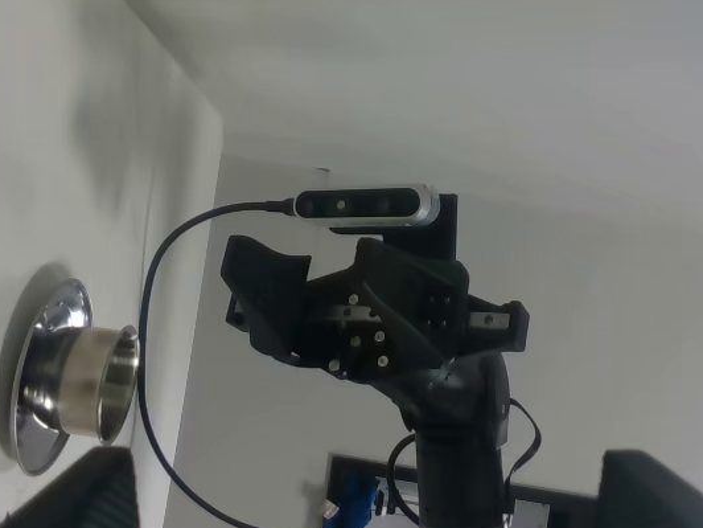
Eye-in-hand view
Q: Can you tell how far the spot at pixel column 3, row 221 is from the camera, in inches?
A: around 13.5 inches
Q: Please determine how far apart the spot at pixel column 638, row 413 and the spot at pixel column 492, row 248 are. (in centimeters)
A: around 23.7 centimeters
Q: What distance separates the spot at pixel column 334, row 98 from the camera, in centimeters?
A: around 61.4 centimeters
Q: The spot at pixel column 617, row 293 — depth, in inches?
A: around 33.8 inches
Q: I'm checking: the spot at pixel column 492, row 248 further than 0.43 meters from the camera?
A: yep
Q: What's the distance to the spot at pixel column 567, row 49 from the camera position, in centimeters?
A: around 47.2 centimeters
